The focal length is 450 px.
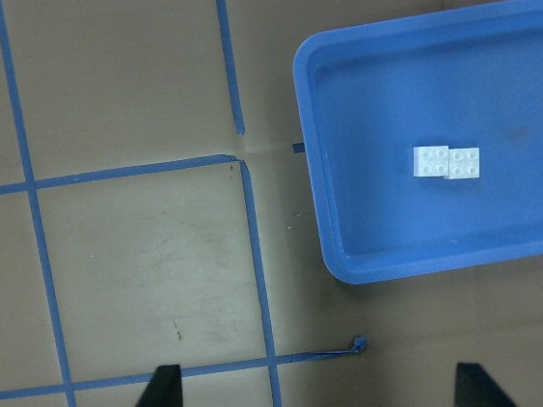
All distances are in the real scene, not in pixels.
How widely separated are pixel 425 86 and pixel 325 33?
126 mm

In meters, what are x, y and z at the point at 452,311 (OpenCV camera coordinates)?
(0.209, 0.124, 0.507)

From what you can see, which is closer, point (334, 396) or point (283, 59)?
point (283, 59)

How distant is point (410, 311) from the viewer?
0.509m

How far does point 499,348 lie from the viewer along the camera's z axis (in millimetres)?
509

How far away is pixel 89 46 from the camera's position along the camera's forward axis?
1.624ft

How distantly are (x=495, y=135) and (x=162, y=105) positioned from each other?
0.368 m

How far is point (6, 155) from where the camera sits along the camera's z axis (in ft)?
1.666

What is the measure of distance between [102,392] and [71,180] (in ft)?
0.816

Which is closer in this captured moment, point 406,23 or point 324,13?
point 406,23

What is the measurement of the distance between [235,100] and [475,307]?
35.9 cm

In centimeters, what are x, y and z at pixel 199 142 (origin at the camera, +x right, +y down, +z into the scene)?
(-8.0, -6.8, 50.0)

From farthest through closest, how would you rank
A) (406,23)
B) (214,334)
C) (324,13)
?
(214,334), (324,13), (406,23)

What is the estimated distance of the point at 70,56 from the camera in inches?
19.55

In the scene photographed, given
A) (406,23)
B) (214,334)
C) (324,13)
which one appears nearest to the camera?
(406,23)

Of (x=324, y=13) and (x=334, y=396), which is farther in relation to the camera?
(x=334, y=396)

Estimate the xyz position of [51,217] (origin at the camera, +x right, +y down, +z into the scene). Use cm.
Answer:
(-24.8, 1.6, 51.2)

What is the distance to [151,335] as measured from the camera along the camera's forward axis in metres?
0.521

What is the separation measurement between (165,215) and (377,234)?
24.0 cm

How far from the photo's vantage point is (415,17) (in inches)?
17.66

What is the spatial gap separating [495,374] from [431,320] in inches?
3.97

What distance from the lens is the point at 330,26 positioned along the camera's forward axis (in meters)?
0.484

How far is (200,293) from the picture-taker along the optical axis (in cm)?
51.5
